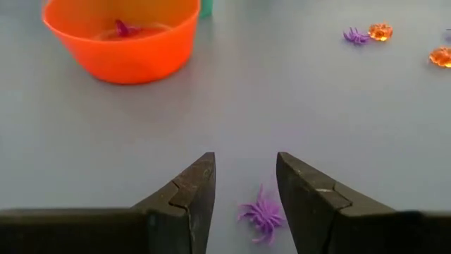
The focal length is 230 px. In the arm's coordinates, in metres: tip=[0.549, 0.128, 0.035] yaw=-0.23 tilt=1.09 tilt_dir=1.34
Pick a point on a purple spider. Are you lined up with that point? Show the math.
Purple spider: at (262, 211)
Spot straight below the gripper: (240, 195)
Gap right in the image ≈ 0.013 m
Gap up in the image ≈ -0.010 m
Image right, in the arm's axes = (cos(yaw), sin(yaw)) = (cos(-0.23), sin(-0.23)) = (0.974, -0.228)
Image up, in the arm's axes = (-sin(yaw), cos(yaw)) = (0.228, 0.974)
Move = gap right × image right + gap up × image up = 0.013 × (0.974, -0.228) + (-0.010) × (0.228, 0.974) = (0.010, -0.013) m
New position = tip + move = (0.549, 0.128) + (0.010, -0.013) = (0.559, 0.115) m
Distance to move = √(0.010² + (-0.013)²) = 0.016 m
Lined up (within 0.02 m)? 0.016 < 0.02, so yes
